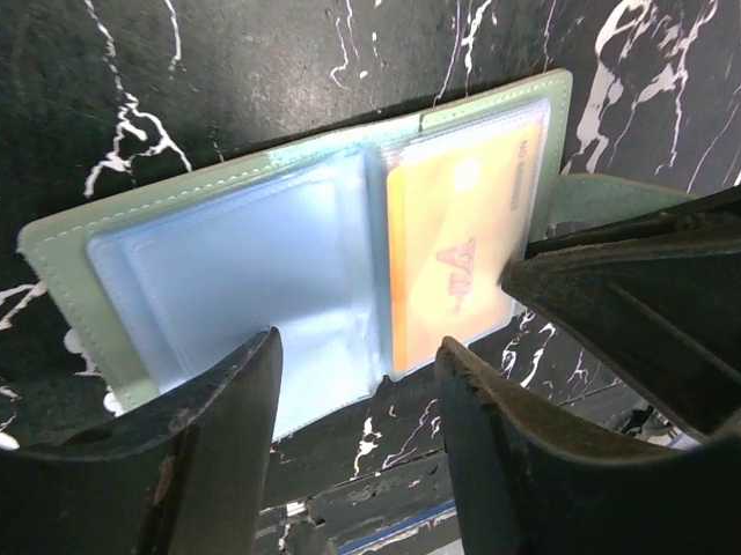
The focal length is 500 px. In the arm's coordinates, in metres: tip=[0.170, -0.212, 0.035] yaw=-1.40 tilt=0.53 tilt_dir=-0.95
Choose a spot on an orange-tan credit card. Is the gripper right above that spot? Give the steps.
Orange-tan credit card: at (459, 190)
Going straight down, the gripper lands at: (332, 311)
Offset right in the image ≈ 0.043 m
Offset up in the image ≈ 0.035 m
Image right, in the arm's axes = (cos(yaw), sin(yaw)) = (cos(-1.40), sin(-1.40)) = (0.170, -0.985)
Image up, in the arm's axes = (-sin(yaw), cos(yaw)) = (0.985, 0.170)
Move = offset right × image right + offset up × image up = 0.043 × (0.170, -0.985) + 0.035 × (0.985, 0.170) = (0.042, -0.036) m
Target = tip + move = (0.170, -0.212) + (0.042, -0.036) = (0.212, -0.248) m
Length of the move = √(0.042² + (-0.036)²) = 0.055 m
Lined up (within 0.02 m)? 0.055 ≥ 0.02, so no
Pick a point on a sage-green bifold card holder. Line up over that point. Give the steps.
Sage-green bifold card holder: at (155, 260)
Going straight down, the gripper lands at: (332, 311)
Offset right in the image ≈ -0.046 m
Offset up in the image ≈ 0.033 m
Image right, in the arm's axes = (cos(yaw), sin(yaw)) = (cos(-1.40), sin(-1.40)) = (0.170, -0.985)
Image up, in the arm's axes = (-sin(yaw), cos(yaw)) = (0.985, 0.170)
Move = offset right × image right + offset up × image up = -0.046 × (0.170, -0.985) + 0.033 × (0.985, 0.170) = (0.025, 0.051) m
Target = tip + move = (0.170, -0.212) + (0.025, 0.051) = (0.195, -0.161) m
Length of the move = √(0.025² + 0.051²) = 0.057 m
Already lined up (within 0.02 m)? 0.057 ≥ 0.02, so no
